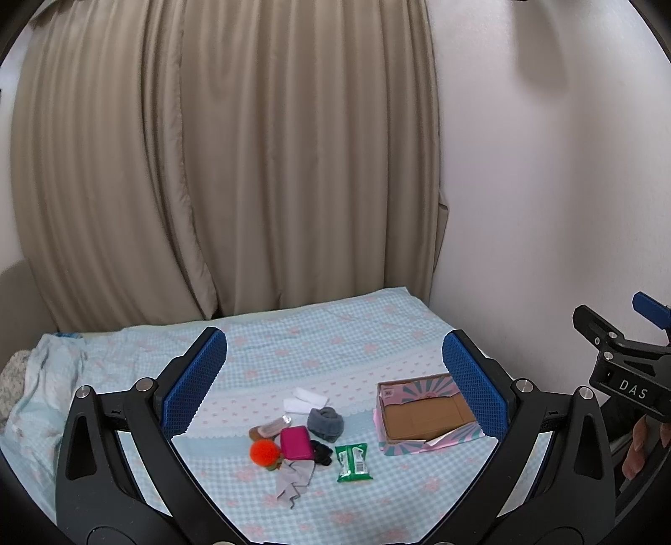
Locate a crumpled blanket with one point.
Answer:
(13, 382)

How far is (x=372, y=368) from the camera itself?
824mm

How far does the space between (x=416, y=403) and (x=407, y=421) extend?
74 millimetres

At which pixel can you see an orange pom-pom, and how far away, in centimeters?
(264, 453), 47.2 centimeters

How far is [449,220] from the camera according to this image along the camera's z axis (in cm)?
101.6

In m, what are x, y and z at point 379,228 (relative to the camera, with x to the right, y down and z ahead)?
(0.173, -0.152, 1.071)

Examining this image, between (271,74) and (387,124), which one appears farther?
(387,124)

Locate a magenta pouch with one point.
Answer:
[296,442]

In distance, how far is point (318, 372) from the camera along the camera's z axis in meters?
0.811

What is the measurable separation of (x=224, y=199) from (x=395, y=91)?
0.788 metres

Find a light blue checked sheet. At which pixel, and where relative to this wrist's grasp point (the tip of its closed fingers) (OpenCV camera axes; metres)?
(319, 340), offset (-0.073, 0.259, 0.828)

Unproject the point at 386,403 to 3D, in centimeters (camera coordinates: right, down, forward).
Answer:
(13.5, 39.3, 63.5)

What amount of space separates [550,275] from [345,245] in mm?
793

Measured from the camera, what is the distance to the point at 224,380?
0.738m

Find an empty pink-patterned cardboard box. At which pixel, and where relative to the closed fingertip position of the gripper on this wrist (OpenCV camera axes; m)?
(424, 417), offset (0.238, 0.391, 0.460)

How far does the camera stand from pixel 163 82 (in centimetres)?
59.1

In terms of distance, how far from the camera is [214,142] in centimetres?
80.7

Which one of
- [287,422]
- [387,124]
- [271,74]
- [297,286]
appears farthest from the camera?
[297,286]

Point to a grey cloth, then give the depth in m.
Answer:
[294, 480], 0.451 m

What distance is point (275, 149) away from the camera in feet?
2.866

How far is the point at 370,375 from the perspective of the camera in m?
0.797

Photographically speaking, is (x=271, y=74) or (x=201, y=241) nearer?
(x=271, y=74)

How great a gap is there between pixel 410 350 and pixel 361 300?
0.324 m
